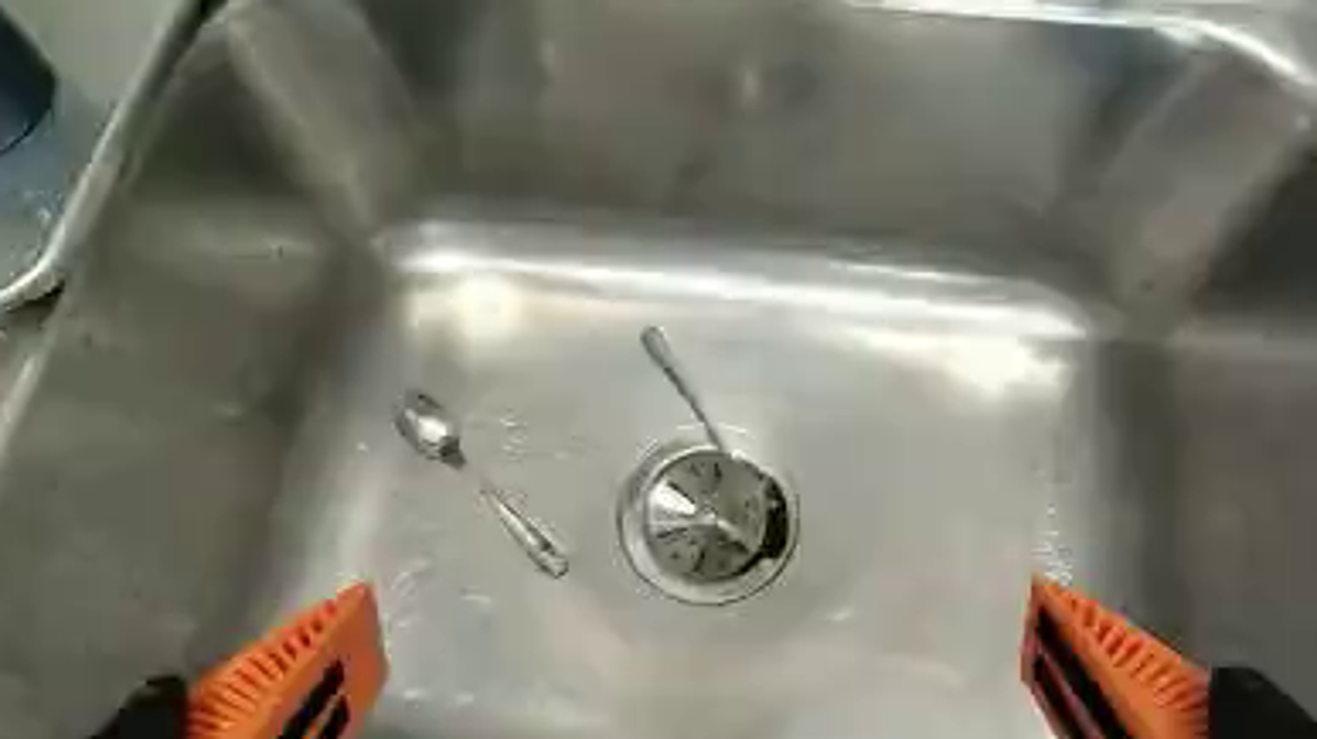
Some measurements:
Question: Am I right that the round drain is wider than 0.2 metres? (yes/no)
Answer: no

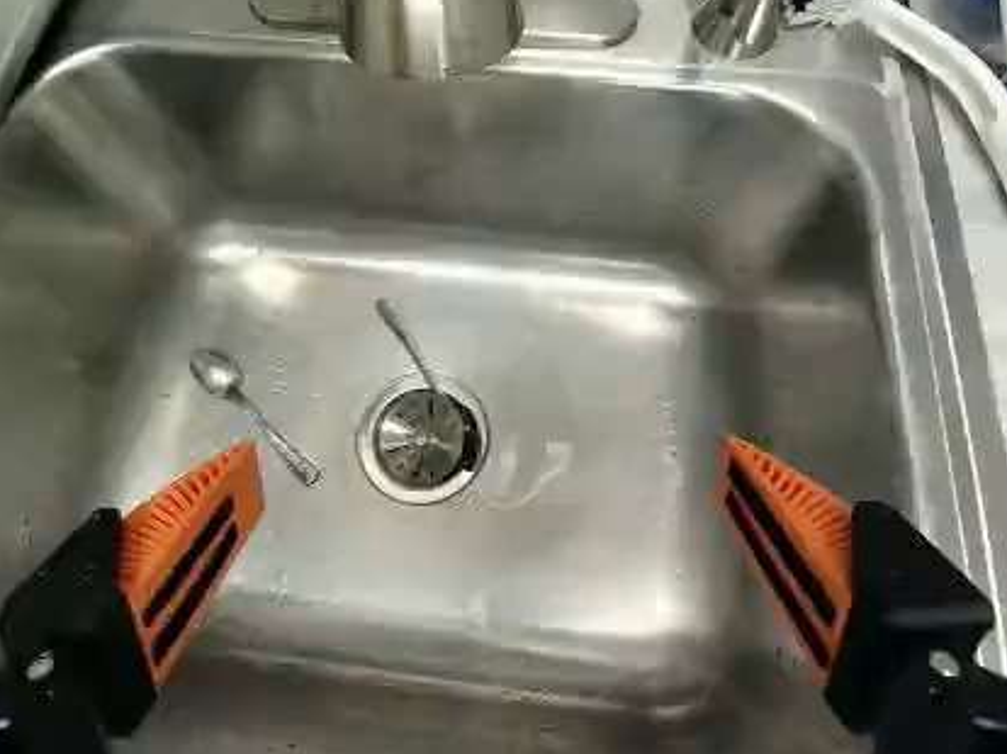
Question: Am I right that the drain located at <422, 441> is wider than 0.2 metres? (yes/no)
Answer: no

